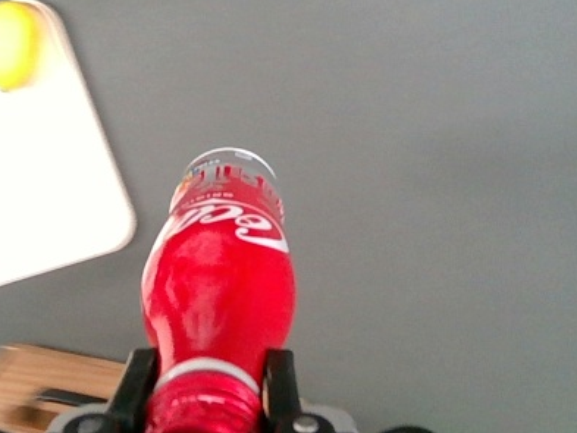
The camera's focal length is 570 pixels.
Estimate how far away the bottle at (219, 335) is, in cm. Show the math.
Actual span: about 4.4 cm
Endpoints: (147, 333), (287, 337)
Span in the image = sqrt((287 - 147)^2 + (337 - 333)^2) = 140 px
Depth = focal length * actual span / span in the image = 570 * 4.4 / 140 = 17.9 cm
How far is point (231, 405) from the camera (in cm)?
13.2
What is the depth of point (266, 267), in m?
0.189
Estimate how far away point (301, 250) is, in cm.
58.5
